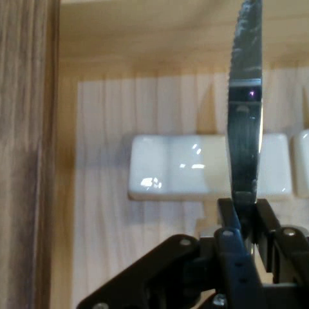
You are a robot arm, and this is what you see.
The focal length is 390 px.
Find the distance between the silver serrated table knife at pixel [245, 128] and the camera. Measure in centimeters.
15.6 centimeters

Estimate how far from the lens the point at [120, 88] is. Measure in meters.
0.316 meters

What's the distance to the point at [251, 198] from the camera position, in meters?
0.170 meters

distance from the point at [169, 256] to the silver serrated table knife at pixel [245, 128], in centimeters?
6.2 centimeters

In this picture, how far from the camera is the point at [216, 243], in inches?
5.1 inches

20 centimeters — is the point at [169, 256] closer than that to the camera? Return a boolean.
true

